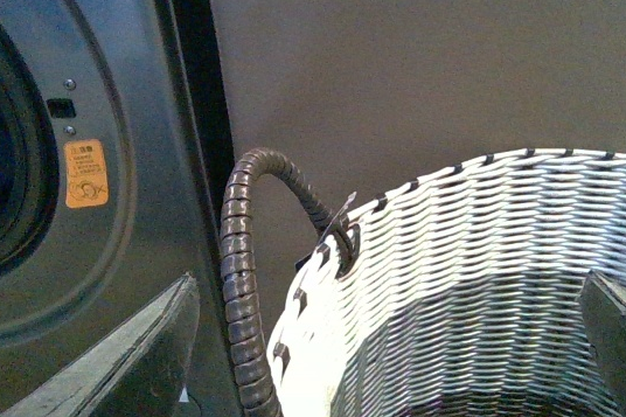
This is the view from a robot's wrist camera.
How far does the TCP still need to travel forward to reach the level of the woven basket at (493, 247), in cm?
about 23.6 cm

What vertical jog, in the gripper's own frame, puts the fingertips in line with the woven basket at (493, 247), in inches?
6.9 in down

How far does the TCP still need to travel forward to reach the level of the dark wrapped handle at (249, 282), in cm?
about 4.3 cm

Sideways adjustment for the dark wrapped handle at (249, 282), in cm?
3.9 cm left

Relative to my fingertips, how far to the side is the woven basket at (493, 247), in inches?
4.7 in right

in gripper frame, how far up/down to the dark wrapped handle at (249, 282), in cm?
3.8 cm down

